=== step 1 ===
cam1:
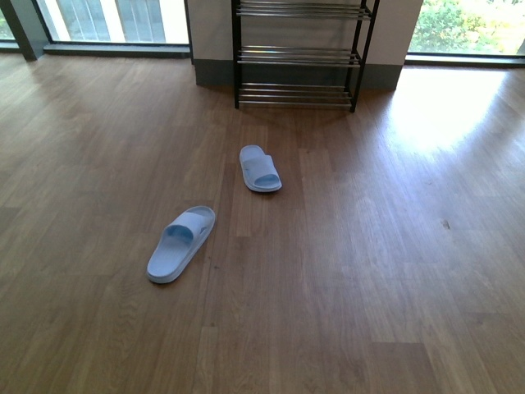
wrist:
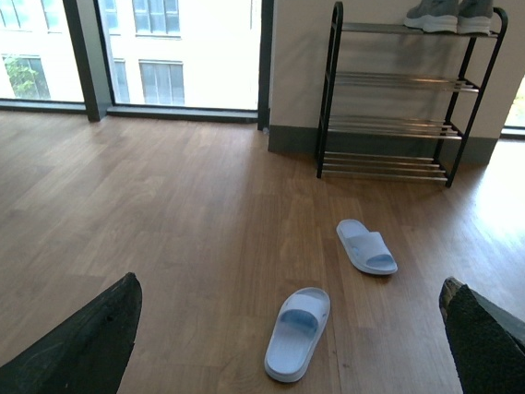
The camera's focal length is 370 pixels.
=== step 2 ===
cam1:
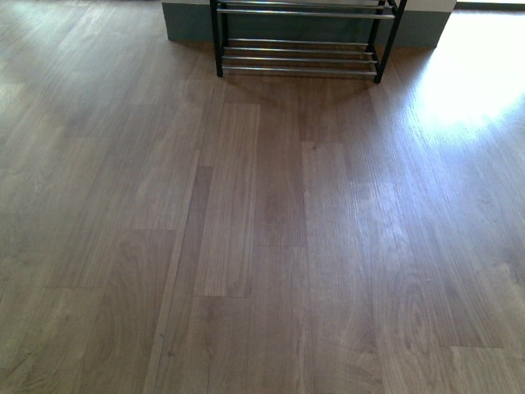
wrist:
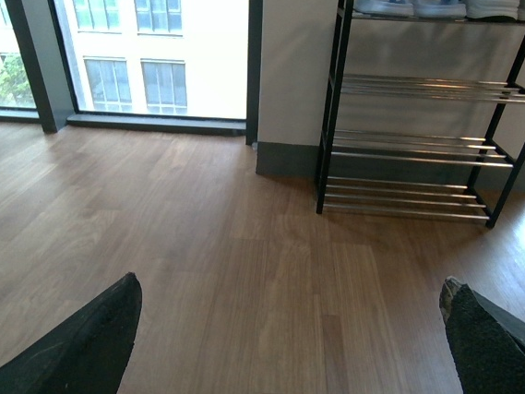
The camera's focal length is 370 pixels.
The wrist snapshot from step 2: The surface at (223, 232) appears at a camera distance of 958mm.
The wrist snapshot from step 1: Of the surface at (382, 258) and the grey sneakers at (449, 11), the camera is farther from the grey sneakers at (449, 11).
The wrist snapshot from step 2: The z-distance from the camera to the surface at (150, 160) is 1330mm.
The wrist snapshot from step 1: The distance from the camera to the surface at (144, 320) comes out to 713mm.
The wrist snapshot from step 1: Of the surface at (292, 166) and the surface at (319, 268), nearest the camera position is the surface at (319, 268).
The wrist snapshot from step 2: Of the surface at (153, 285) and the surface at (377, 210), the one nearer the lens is the surface at (153, 285).
